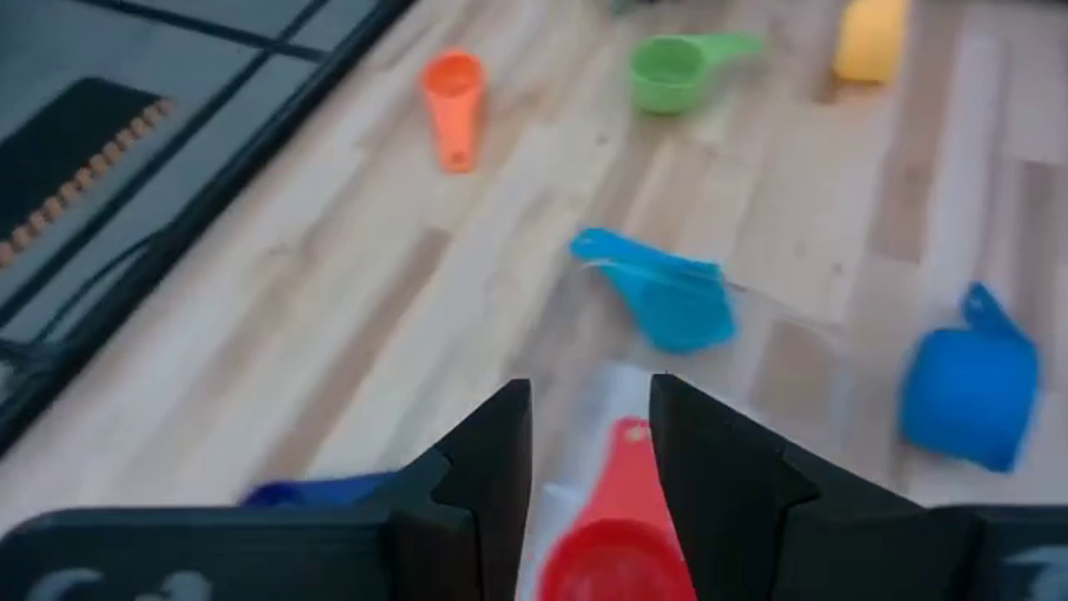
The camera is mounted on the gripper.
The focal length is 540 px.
For my lab report, what is the width of the orange cup at <454, 77>?
4.8 centimeters

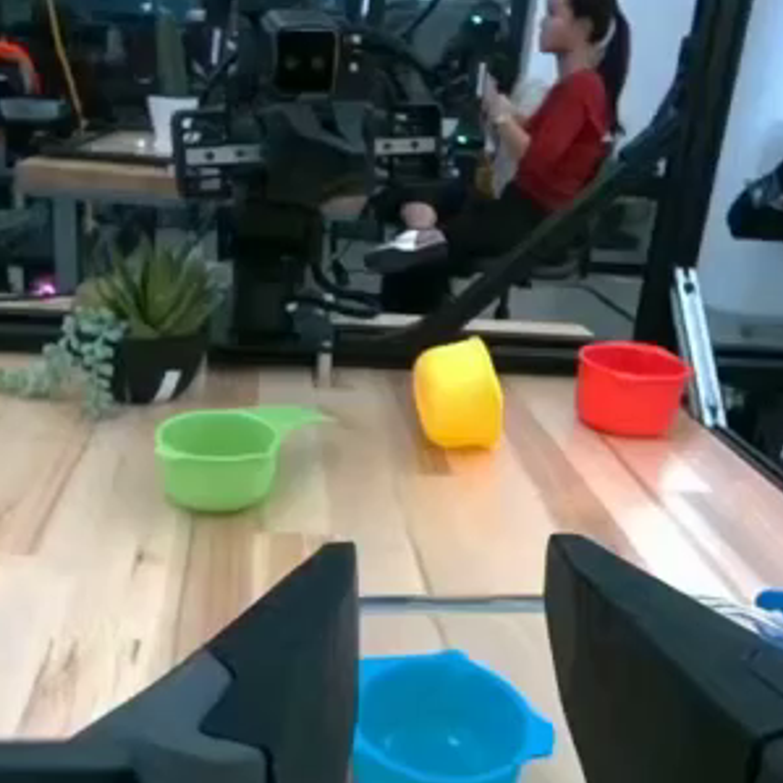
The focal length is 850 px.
For my lab report, what is the width of the red cup at <635, 378>?
7.9 centimeters

